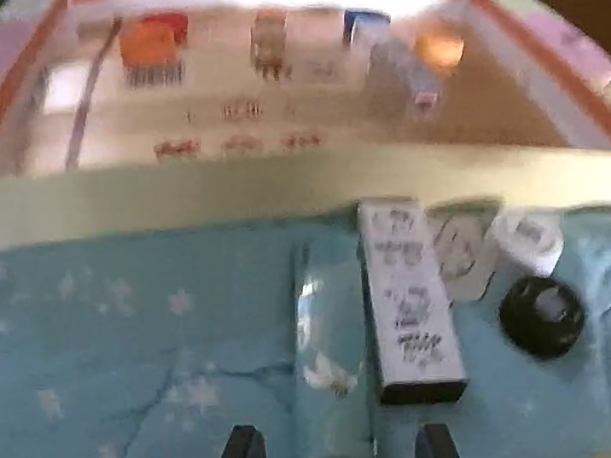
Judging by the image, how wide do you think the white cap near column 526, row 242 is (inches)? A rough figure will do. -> Probably around 1 inch.
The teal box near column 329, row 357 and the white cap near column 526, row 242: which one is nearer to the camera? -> The teal box is in front.
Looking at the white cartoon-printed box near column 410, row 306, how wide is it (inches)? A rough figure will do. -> About 1 inch across.
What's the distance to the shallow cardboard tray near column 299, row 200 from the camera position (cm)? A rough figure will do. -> Close to 19 centimetres.
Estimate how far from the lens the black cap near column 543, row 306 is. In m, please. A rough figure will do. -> Estimated at 0.17 metres.
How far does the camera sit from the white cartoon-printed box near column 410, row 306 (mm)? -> That's 163 millimetres.
